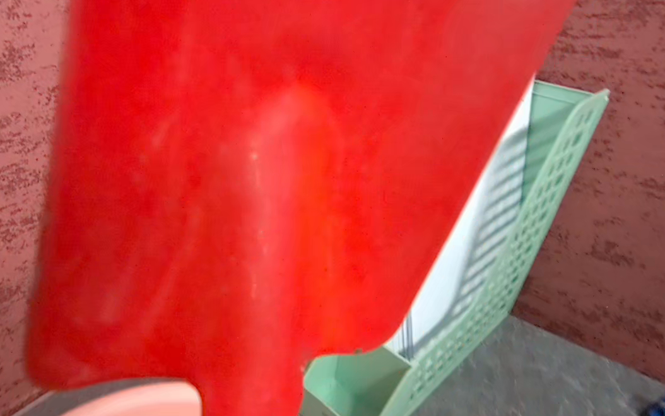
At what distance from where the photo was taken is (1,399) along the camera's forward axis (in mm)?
378

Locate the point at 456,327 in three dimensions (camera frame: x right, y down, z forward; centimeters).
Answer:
(12.2, 11.8, 46.9)

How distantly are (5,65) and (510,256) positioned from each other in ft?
1.691

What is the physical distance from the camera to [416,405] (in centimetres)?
46.9

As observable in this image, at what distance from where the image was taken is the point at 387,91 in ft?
0.219

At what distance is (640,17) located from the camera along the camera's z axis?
0.507 m

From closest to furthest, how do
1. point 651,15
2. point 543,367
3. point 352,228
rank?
1. point 352,228
2. point 651,15
3. point 543,367

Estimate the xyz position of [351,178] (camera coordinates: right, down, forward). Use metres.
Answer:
(0.002, -0.004, 0.070)

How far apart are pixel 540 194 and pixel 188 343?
0.488 metres

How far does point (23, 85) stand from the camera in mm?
331

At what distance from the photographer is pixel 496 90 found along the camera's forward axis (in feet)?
0.248

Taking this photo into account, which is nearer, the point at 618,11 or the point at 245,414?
the point at 245,414

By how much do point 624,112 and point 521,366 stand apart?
0.905 feet

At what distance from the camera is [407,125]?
71 millimetres

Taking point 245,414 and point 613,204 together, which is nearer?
point 245,414

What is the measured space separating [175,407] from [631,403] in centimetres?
51.6

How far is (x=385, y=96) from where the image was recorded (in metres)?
0.067

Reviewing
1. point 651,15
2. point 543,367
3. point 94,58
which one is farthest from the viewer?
point 543,367

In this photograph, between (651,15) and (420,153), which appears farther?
(651,15)

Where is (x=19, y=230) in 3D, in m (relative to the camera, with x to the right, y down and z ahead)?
(-0.300, 0.017, 0.356)

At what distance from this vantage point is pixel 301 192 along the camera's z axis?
6.2 cm

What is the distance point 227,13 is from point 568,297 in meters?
0.659

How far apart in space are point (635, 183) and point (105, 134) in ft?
1.980
